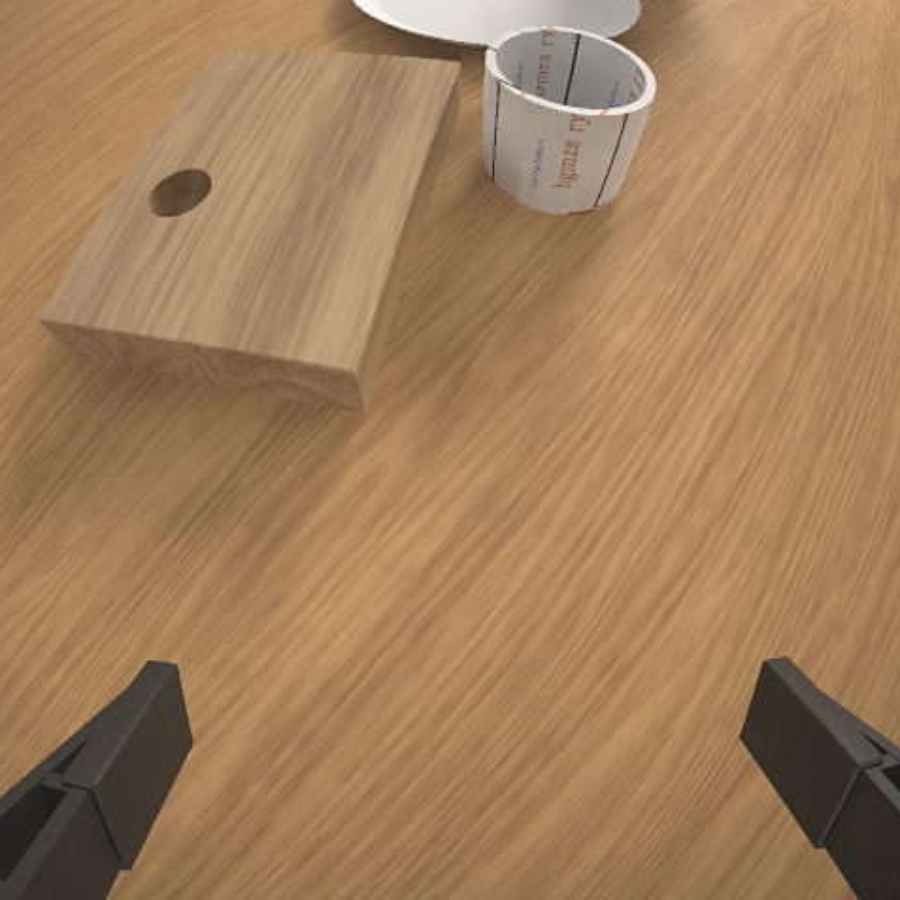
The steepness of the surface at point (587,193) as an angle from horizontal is 86°.
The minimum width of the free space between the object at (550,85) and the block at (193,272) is 1.2 centimeters.
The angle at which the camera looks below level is 69°.
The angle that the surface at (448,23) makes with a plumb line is 90°.
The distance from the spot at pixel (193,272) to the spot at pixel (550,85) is 13.5 centimeters.
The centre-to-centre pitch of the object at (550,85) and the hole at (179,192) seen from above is 12.1 centimeters.
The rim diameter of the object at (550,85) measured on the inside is 4.6 centimeters.
